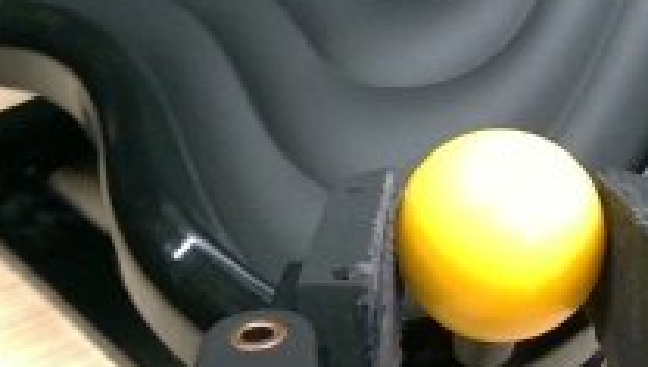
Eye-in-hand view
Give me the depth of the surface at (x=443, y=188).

Approx. 8.6 cm.

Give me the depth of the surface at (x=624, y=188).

Approx. 8.3 cm.

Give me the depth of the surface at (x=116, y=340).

Approx. 24.1 cm.

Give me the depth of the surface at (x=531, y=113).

Approx. 15.1 cm.

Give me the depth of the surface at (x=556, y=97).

Approx. 15.1 cm.

